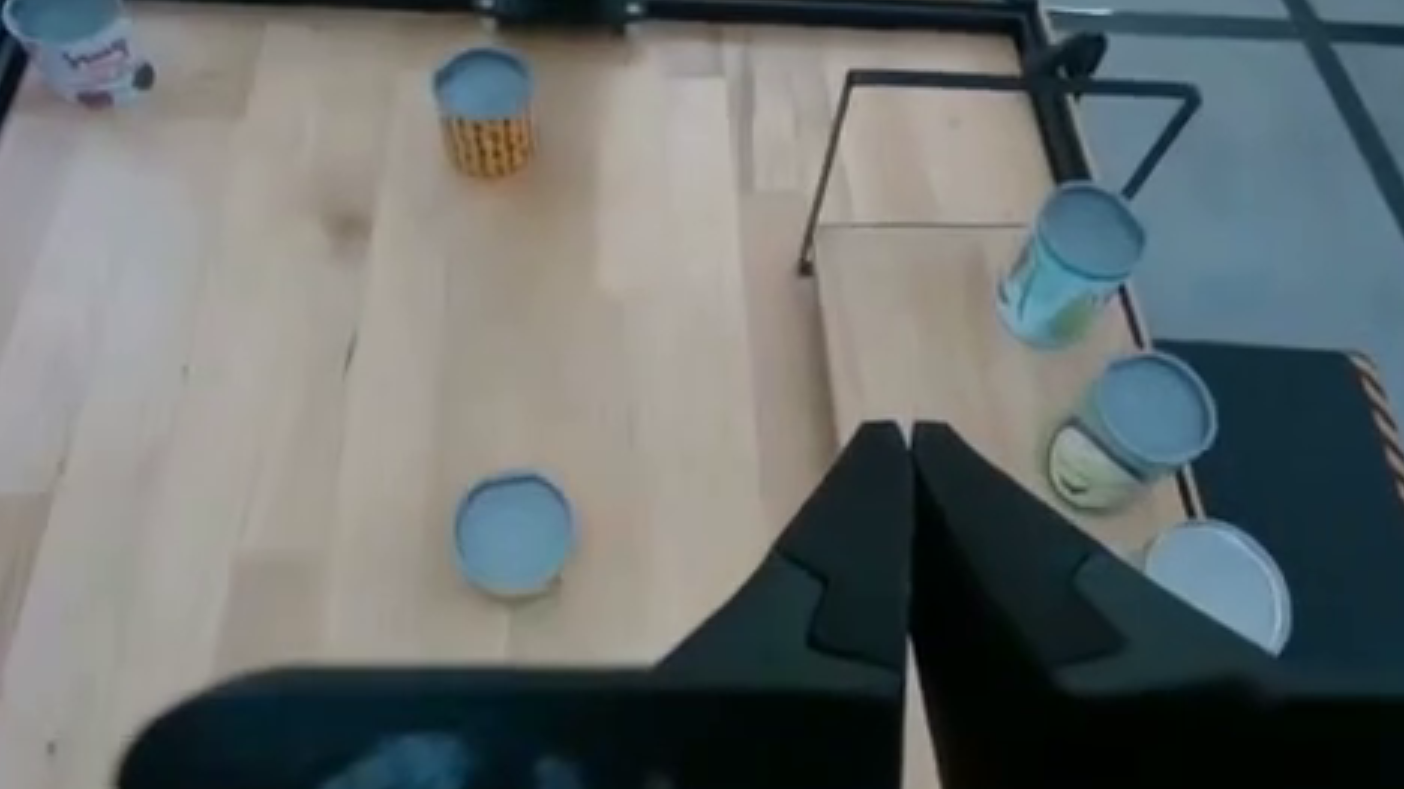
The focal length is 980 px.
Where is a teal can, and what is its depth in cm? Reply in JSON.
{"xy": [1066, 274], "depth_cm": 54.2}
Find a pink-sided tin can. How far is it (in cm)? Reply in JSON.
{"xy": [67, 22], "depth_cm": 60.6}
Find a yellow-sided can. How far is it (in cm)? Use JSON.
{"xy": [481, 82], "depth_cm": 63.0}
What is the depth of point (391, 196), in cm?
64.0
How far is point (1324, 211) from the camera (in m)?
1.975
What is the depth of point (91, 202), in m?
0.603
